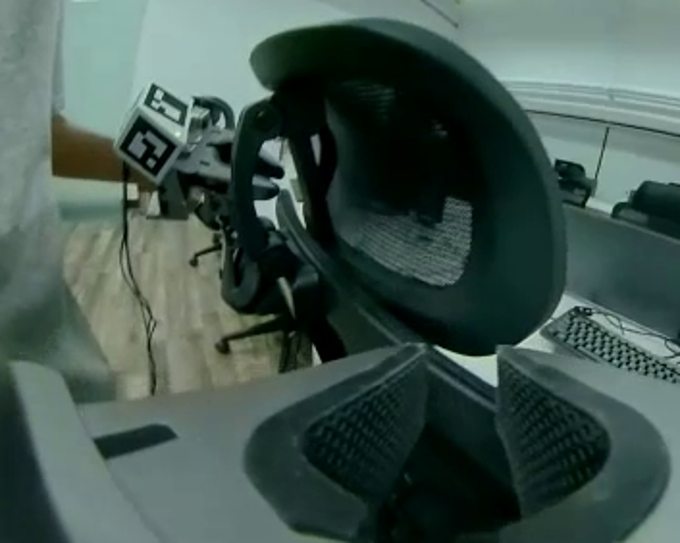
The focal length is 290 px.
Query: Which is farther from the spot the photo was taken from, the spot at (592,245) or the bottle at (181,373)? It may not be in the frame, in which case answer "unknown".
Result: unknown
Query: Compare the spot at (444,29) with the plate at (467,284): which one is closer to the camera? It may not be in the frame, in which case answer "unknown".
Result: unknown
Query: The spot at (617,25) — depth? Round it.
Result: 1.4 meters
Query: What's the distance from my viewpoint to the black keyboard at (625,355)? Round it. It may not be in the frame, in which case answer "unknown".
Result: 0.4 meters
